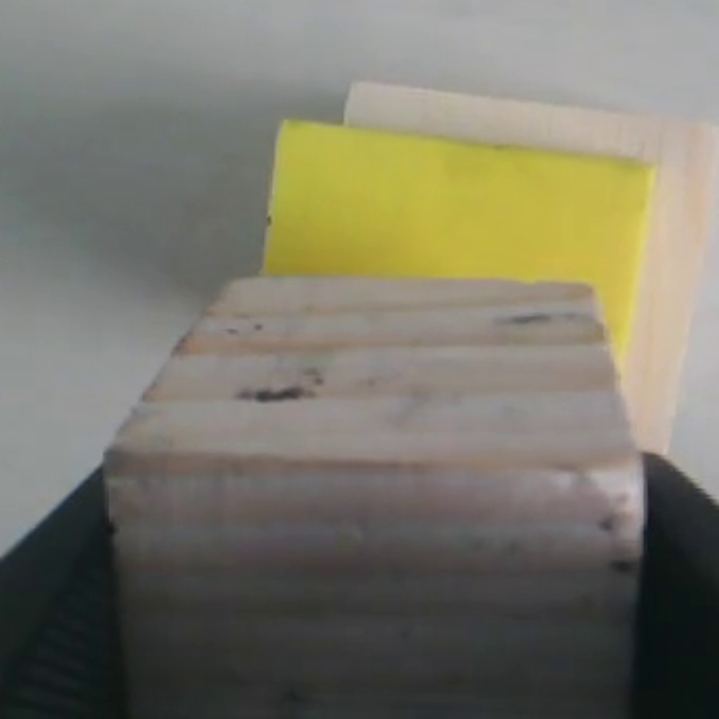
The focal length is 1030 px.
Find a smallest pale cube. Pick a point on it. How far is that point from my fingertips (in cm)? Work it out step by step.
Where the fingertips would meet: at (380, 538), depth ≈ 12.0 cm
Smallest pale cube: at (374, 481), depth ≈ 8.7 cm
Forward = object depth − fingertip depth = 8.7 − 12.0 = -3.3 cm
Right of the fingertips ≈ -0.1 cm
Down from the fingertips ≈ -1.4 cm
Total distance = √(forward² + right² + down²) = √((-3.3)² + (-0.1)² + (-1.4)²) = 3.6 cm
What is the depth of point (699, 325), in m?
0.288
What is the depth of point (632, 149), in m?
0.209
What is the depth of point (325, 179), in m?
0.165
